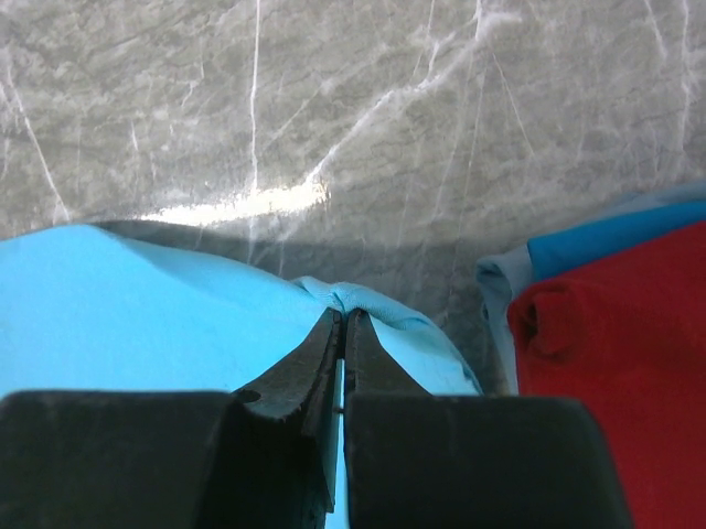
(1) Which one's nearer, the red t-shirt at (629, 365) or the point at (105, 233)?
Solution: The red t-shirt at (629, 365).
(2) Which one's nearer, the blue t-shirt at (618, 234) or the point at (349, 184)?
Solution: The blue t-shirt at (618, 234).
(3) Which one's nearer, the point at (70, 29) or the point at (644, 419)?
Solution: The point at (644, 419).
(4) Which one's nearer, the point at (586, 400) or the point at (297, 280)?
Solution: The point at (586, 400).
